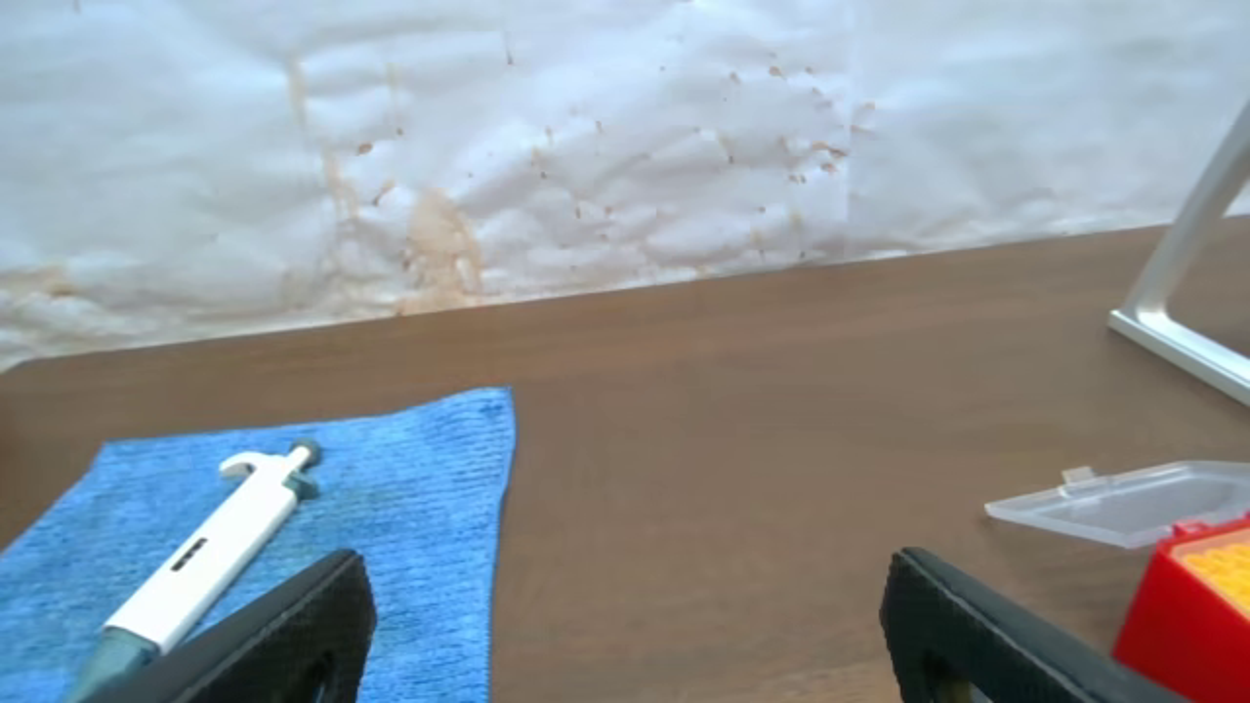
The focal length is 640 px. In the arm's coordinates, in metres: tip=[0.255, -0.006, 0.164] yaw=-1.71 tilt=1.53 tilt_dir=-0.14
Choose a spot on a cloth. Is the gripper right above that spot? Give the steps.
Cloth: pixel (411, 475)
Where the gripper would land: below the image
Offset right in the image ≈ -0.156 m
Offset up in the image ≈ 0.234 m
Image right, in the arm's axes = (cos(yaw), sin(yaw)) = (cos(-1.71), sin(-1.71)) = (-0.139, -0.990)
Image up, in the arm's axes = (-sin(yaw), cos(yaw)) = (0.990, -0.139)
Move = offset right × image right + offset up × image up = -0.156 × (-0.139, -0.990) + 0.234 × (0.990, -0.139) = (0.253, 0.122) m
Target = tip + move = (0.255, -0.006) + (0.253, 0.122) = (0.508, 0.116) m
Distance to move = √(0.253² + 0.122²) = 0.281 m
Lined up (within 0.02 m)? 0.281 ≥ 0.02, so no
